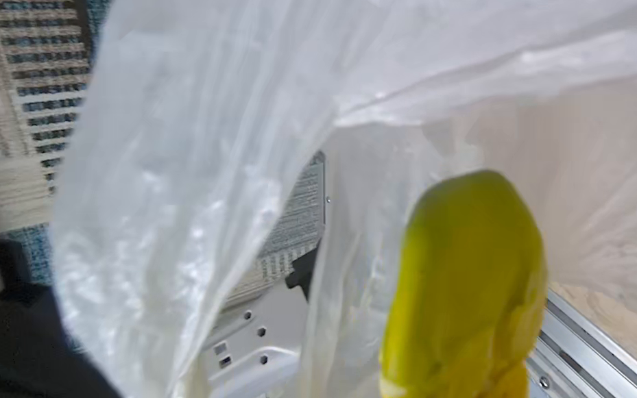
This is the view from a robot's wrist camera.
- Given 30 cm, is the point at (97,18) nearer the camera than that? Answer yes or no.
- No.
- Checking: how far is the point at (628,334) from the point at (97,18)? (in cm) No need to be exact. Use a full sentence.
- In the real scene, the point at (628,334) and the point at (97,18) are separated by 56 cm, point to point.
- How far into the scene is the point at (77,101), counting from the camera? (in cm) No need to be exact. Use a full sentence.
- The camera sees the point at (77,101) at a depth of 57 cm.
